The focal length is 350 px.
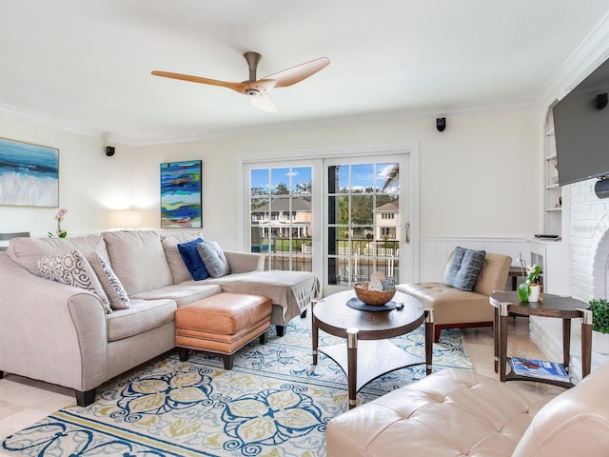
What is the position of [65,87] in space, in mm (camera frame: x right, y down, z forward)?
(-2297, -1356, 3371)

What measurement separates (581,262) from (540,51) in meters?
1.63

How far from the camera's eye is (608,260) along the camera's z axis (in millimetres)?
2443

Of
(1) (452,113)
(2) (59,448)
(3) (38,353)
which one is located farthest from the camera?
(1) (452,113)

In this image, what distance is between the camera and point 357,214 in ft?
14.6

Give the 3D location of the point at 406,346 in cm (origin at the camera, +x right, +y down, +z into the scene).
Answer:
(85, 97, 290)

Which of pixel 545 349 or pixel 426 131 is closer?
pixel 545 349

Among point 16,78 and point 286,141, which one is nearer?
point 16,78

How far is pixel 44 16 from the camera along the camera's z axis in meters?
2.21

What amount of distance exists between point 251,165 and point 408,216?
89.0 inches

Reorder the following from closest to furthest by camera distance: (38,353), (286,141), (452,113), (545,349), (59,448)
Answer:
1. (59,448)
2. (38,353)
3. (545,349)
4. (452,113)
5. (286,141)

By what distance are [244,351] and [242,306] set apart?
1.51 ft

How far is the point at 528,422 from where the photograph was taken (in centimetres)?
116

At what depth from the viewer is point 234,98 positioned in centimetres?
368

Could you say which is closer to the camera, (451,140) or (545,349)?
(545,349)

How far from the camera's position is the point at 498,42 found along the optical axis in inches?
99.7

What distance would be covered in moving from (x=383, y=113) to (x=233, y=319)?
3.03m

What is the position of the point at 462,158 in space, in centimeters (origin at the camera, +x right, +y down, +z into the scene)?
(179, -79, 398)

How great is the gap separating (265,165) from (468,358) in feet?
11.2

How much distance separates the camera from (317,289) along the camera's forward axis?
3.64 meters

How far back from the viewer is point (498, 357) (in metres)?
2.39

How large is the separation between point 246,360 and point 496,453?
1.93 metres

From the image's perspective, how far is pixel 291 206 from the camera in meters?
4.77
